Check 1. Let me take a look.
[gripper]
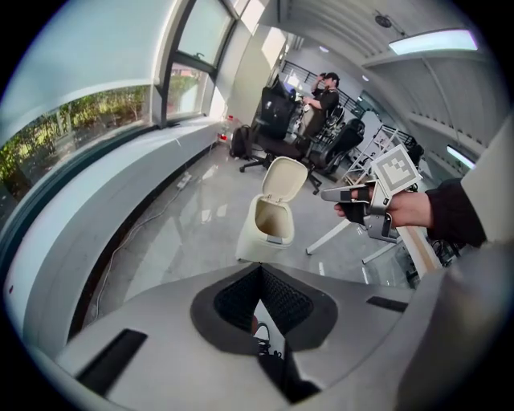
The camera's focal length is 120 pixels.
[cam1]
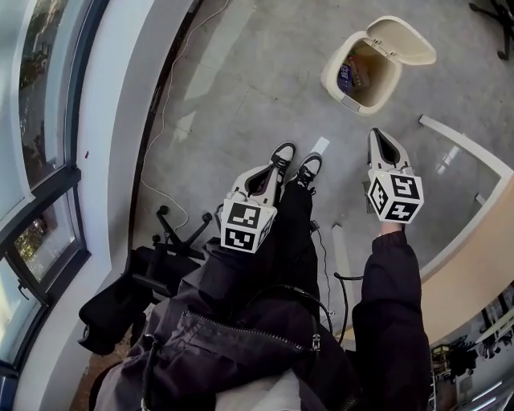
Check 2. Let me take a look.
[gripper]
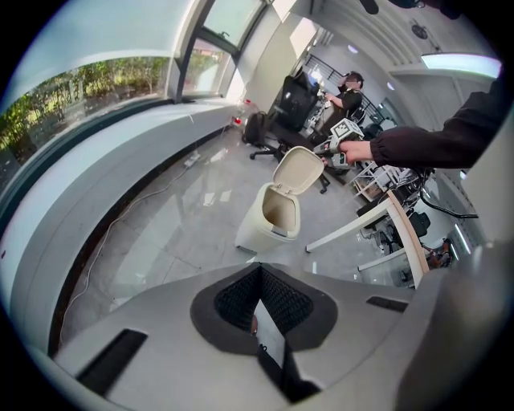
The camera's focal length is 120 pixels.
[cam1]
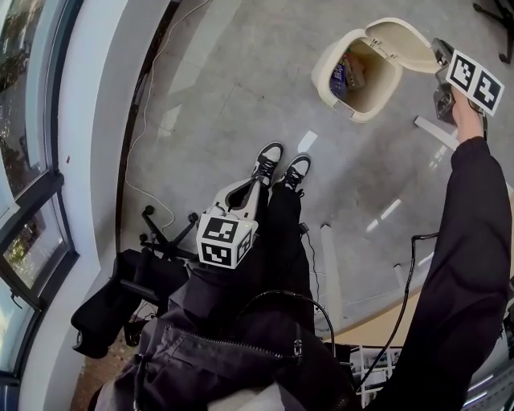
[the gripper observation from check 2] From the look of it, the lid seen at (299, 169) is 1.8 feet from the camera.
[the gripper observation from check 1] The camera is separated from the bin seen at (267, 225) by 2.6 feet.
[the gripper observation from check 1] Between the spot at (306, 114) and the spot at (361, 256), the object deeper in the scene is the spot at (306, 114).
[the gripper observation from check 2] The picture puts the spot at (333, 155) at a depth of 1.2 feet.
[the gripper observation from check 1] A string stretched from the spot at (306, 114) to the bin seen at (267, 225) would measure 5.9 feet.
